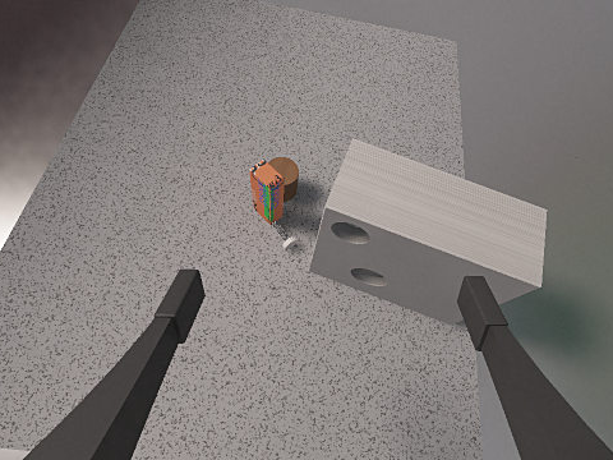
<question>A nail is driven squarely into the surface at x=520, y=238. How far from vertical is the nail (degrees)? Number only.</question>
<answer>0</answer>
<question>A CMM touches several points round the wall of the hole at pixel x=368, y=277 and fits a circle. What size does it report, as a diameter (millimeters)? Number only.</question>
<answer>28</answer>
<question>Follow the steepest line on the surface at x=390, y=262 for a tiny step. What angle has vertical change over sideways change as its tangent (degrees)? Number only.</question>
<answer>90</answer>
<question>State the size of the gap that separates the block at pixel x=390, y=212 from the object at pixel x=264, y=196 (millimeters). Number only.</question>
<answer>37</answer>
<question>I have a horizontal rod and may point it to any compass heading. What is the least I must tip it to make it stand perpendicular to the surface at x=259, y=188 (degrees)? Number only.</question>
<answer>1</answer>
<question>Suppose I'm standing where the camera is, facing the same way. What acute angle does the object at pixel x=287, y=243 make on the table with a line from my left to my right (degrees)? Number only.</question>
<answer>54</answer>
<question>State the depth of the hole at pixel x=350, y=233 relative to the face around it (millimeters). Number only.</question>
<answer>11</answer>
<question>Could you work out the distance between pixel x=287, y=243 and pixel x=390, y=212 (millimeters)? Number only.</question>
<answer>113</answer>
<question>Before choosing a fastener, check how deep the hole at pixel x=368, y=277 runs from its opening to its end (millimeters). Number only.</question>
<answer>7</answer>
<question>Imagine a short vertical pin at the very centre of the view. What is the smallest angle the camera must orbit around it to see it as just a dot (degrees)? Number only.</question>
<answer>25</answer>
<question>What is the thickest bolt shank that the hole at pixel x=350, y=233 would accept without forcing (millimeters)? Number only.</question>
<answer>23</answer>
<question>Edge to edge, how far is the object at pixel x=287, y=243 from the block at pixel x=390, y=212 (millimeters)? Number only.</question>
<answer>17</answer>
